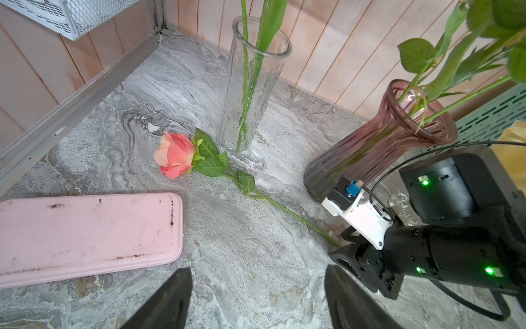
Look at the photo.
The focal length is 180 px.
### To retreat from the pink tray at <66, 237>, should a gripper at the image's centre head right or left in the picture?
Right

### Pushing the pink tray at <66, 237> rightward: does that bring it nearer the image centre?
Yes

